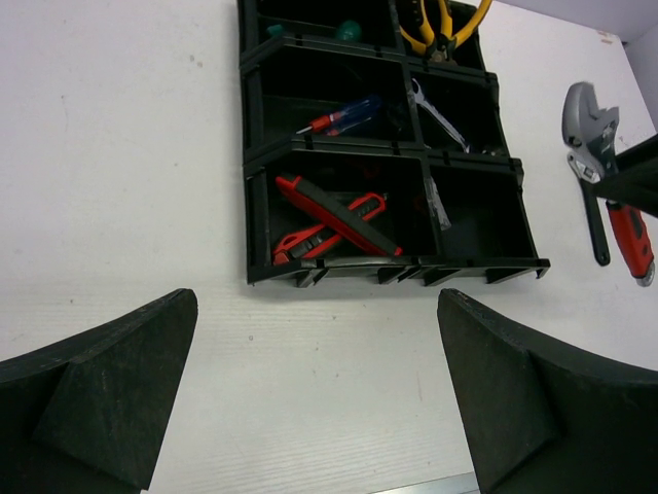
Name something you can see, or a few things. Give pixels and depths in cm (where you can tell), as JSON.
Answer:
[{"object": "silver wrench", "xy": [439, 117], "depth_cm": 48.3}, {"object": "tray", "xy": [494, 270]}]

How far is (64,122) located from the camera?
0.376 m

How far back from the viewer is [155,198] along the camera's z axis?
382mm

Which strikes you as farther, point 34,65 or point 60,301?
point 34,65

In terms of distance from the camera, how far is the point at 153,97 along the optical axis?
1.359 feet

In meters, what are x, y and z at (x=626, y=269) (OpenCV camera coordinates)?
(0.425, 0.024, 0.572)

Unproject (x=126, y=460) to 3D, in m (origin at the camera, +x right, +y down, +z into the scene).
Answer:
(-0.052, 0.052, 0.100)

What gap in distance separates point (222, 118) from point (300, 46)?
112 millimetres

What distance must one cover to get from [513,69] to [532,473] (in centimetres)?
69.2

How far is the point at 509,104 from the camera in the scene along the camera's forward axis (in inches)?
23.72

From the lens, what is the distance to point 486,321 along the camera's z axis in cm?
10.6

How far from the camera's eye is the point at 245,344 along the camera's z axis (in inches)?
14.49

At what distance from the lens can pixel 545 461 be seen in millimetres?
77

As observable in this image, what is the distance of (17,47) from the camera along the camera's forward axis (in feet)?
1.257

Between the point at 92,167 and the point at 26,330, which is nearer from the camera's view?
the point at 26,330

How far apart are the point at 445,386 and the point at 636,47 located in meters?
0.825

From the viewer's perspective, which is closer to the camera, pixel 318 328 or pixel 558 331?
pixel 318 328

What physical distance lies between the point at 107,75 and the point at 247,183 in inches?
7.40
